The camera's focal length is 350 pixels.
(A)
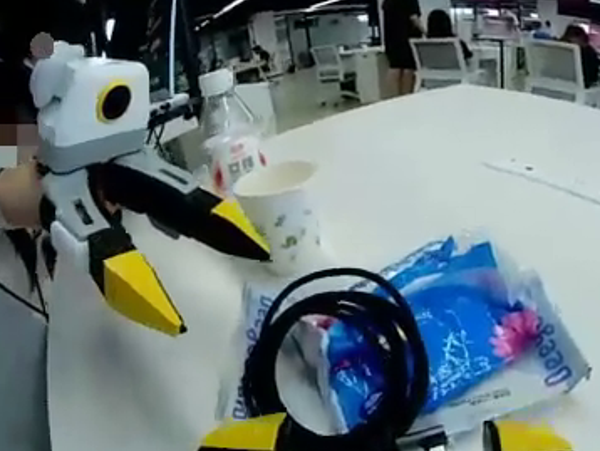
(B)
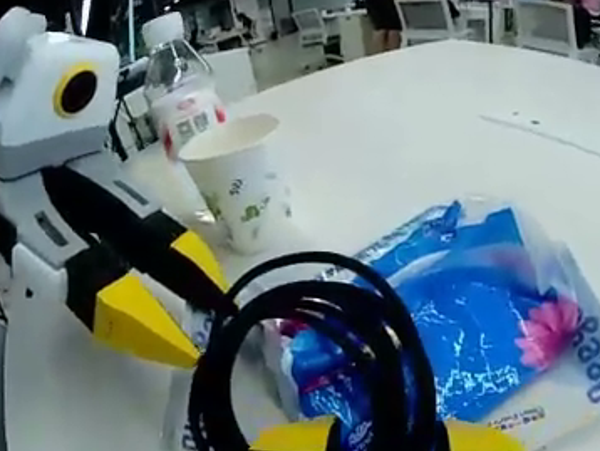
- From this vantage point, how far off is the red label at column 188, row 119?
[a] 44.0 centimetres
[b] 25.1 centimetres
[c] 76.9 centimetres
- [b] 25.1 centimetres
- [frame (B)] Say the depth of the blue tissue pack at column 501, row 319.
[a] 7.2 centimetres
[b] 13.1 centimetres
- [b] 13.1 centimetres
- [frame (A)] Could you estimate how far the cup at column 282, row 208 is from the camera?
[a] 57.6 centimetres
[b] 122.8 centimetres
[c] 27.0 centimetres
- [c] 27.0 centimetres
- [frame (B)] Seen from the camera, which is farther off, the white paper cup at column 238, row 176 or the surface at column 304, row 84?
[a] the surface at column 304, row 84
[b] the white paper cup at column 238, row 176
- [a] the surface at column 304, row 84
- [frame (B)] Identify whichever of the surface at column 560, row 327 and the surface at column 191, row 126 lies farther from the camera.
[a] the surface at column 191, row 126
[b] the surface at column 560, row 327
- [a] the surface at column 191, row 126
